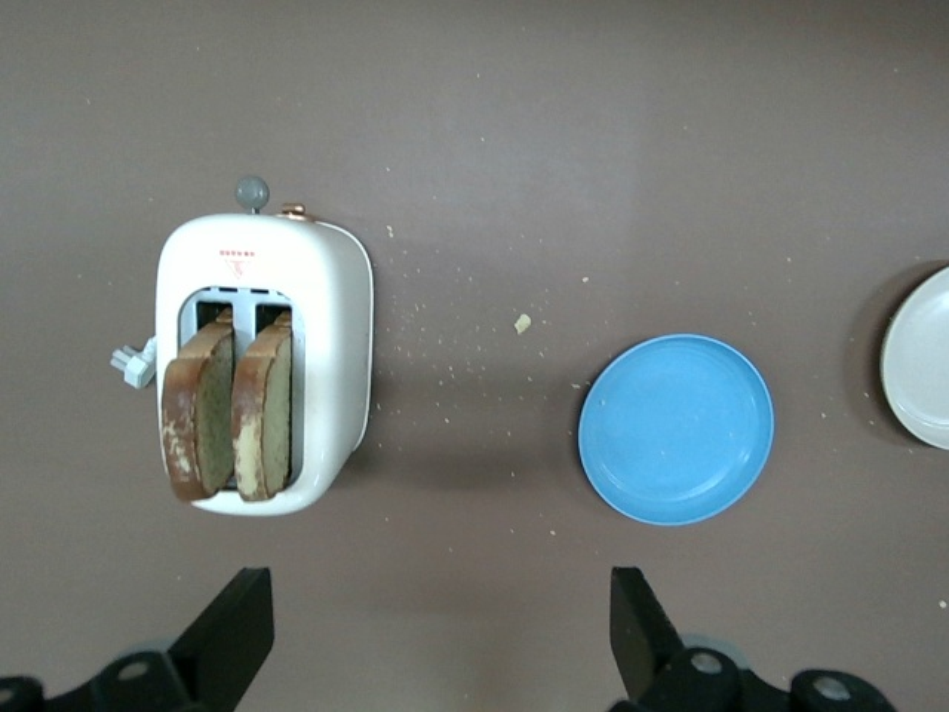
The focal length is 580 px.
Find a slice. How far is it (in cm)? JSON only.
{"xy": [196, 393], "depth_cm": 34.3}
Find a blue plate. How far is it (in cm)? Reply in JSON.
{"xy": [676, 419], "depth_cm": 58.8}
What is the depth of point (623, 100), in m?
0.537
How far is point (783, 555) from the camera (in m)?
0.626
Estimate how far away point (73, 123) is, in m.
0.524
